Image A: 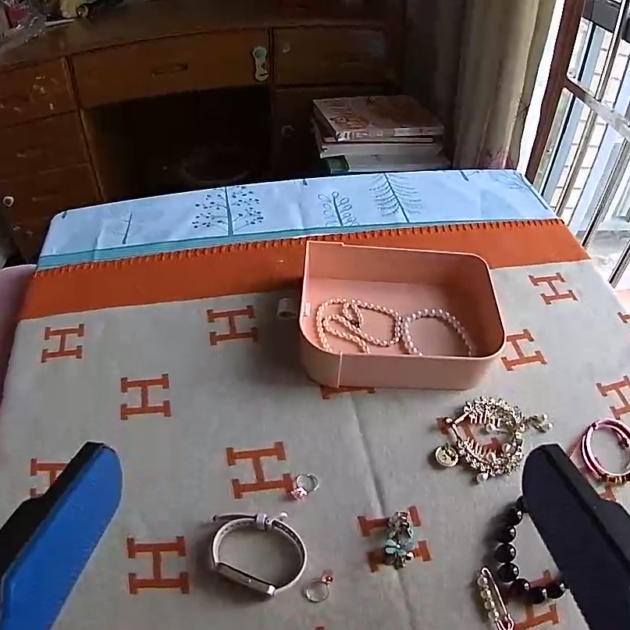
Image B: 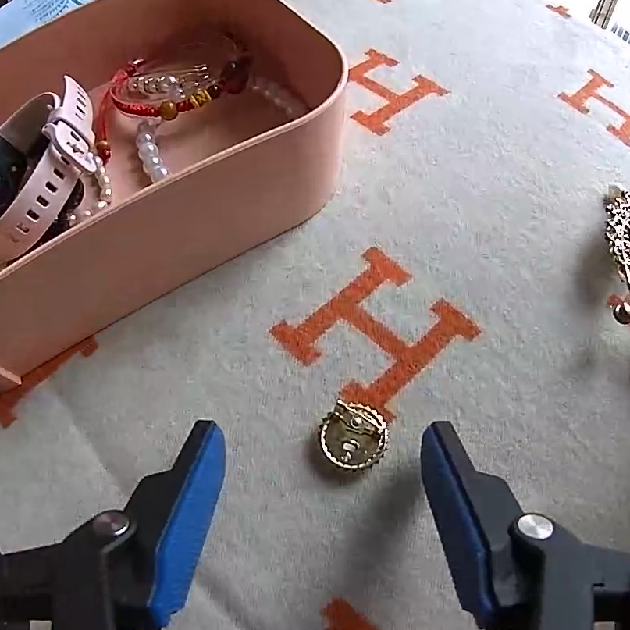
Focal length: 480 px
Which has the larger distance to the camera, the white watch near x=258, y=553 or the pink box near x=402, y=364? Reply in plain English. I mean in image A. Of the white watch near x=258, y=553 and the pink box near x=402, y=364, the more remote from the camera is the pink box.
